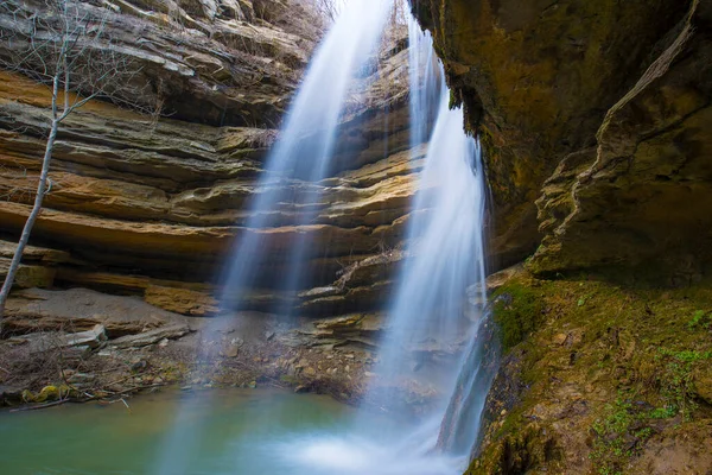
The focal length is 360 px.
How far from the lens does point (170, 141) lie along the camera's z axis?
9.79m

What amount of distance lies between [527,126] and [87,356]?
29.8ft

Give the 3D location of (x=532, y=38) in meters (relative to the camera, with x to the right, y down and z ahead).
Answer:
(1.75, -1.97, 3.61)

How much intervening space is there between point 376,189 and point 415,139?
1.73 metres

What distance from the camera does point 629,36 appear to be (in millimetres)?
3365

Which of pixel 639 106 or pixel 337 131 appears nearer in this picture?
pixel 639 106

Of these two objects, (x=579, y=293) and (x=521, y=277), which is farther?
(x=521, y=277)

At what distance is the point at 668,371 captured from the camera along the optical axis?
2.43m

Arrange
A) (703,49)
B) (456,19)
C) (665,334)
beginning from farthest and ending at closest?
(456,19), (665,334), (703,49)

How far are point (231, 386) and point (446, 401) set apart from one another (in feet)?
15.2

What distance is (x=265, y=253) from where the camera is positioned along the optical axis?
405 inches

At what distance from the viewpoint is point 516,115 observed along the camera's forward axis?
14.7ft

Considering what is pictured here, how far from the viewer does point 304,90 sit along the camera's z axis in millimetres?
11719

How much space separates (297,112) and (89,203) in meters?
6.10

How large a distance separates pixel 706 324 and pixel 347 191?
7485mm

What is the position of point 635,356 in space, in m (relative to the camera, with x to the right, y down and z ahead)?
(2.08, 0.89, 2.71)

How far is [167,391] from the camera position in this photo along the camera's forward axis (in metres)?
7.34

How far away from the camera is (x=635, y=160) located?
2.88m

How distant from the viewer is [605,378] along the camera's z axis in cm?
274

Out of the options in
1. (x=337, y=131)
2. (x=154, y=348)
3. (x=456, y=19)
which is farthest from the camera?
(x=337, y=131)

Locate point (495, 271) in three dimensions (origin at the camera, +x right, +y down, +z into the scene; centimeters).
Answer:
(295, 71, 770)

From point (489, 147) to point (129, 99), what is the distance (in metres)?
9.43

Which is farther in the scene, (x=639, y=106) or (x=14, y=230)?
(x=14, y=230)
